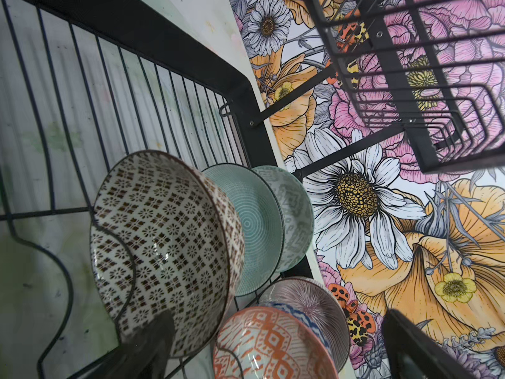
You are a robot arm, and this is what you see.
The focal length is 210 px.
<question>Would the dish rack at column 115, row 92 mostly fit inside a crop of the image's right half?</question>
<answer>no</answer>
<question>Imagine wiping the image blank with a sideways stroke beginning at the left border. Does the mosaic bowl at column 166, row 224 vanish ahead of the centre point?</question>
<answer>yes</answer>
